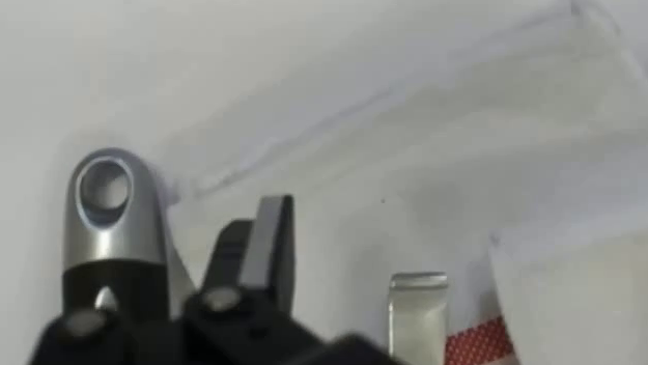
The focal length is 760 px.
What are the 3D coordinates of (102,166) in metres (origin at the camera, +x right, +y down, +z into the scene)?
(-0.062, -0.005, 0.217)

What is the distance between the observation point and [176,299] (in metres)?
0.226

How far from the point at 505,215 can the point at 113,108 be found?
0.120m

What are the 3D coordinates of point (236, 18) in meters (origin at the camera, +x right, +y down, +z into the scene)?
(-0.027, -0.051, 0.232)

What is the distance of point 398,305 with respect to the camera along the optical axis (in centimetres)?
19.8

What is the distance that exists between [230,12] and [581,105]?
0.351ft

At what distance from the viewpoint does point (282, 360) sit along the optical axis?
102mm

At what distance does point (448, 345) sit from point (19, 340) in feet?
0.416

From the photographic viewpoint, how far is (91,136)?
23.2 cm

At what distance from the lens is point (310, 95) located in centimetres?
23.3

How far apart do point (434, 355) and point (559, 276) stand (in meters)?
0.038

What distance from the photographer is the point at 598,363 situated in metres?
0.191

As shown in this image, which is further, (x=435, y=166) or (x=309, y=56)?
(x=309, y=56)

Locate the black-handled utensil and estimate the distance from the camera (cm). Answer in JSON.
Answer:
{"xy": [112, 231], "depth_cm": 21.2}

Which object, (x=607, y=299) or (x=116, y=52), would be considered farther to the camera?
(x=116, y=52)

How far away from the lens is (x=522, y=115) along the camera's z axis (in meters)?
0.206

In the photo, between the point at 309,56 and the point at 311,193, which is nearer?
the point at 311,193

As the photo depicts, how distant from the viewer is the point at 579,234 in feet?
0.603

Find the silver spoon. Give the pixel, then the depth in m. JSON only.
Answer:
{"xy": [418, 328], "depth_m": 0.197}
